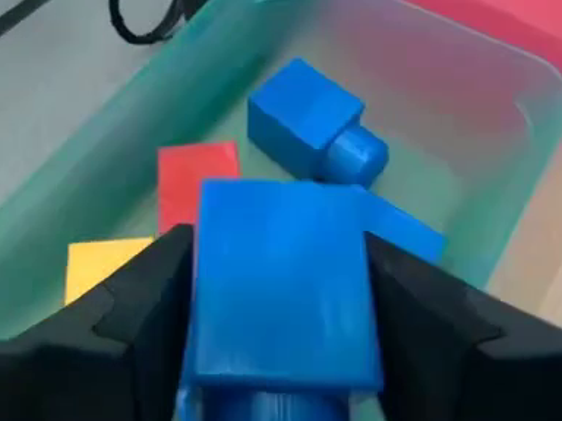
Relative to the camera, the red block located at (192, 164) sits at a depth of 0.180 m.
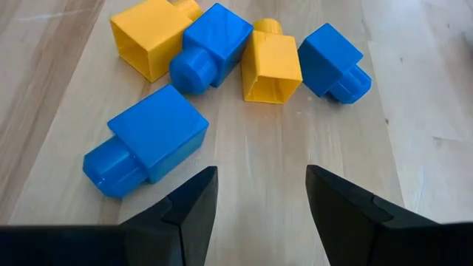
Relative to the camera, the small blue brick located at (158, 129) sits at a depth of 0.115 m.
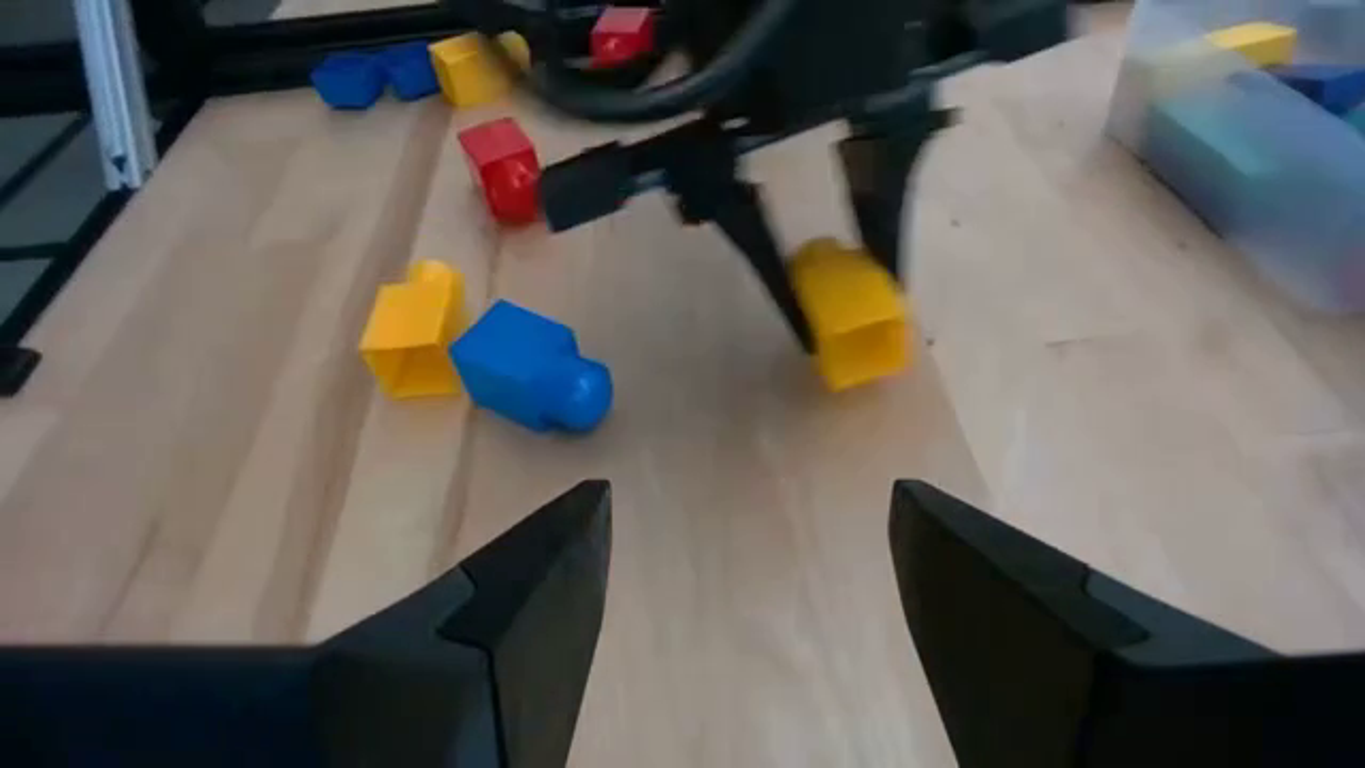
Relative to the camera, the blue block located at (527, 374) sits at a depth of 0.255 m.
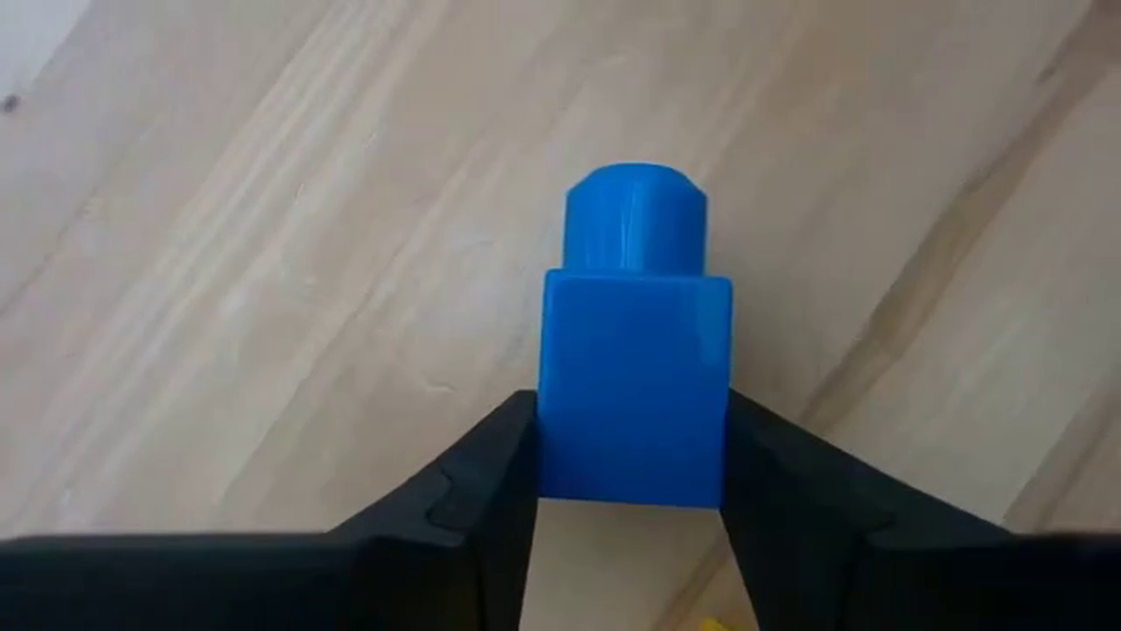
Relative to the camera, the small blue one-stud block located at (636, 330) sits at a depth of 0.090 m.
